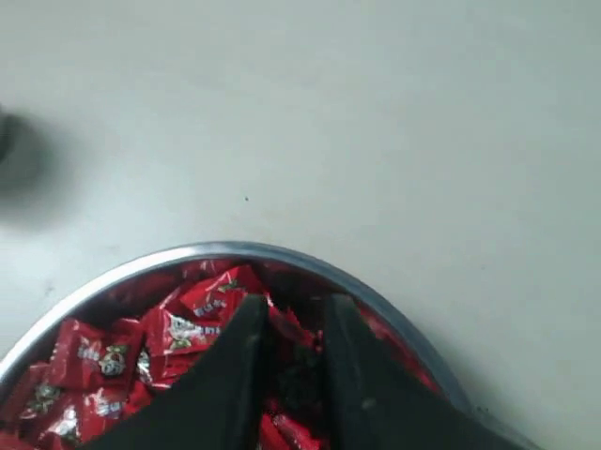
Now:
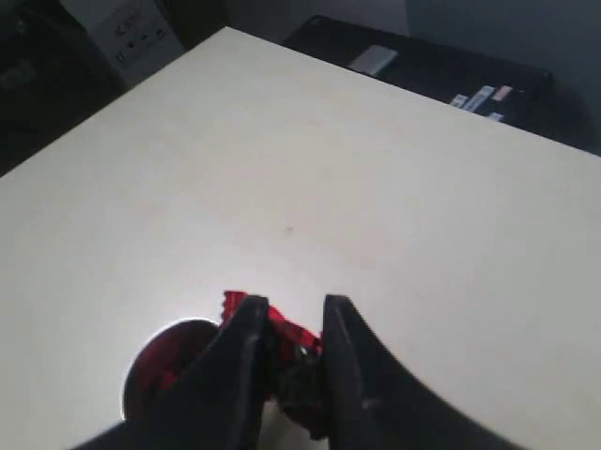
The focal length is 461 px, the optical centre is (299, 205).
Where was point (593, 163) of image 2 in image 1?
out of view
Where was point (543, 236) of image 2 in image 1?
out of view
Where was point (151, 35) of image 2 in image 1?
out of view
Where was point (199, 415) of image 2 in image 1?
on the gripper
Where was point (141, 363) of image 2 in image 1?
out of view
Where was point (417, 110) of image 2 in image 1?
out of view
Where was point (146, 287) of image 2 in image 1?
out of view
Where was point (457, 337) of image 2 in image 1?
[172, 43]
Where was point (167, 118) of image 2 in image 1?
out of view
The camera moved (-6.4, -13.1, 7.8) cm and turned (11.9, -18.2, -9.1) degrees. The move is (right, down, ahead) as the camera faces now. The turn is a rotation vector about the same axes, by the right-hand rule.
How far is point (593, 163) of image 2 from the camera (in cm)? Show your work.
Same point in image 1: out of view, so can't triangulate
Depth by eye ≈ 34.6 cm
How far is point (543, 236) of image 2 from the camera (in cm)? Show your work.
Same point in image 1: out of view, so can't triangulate
Depth by eye ≈ 31.9 cm
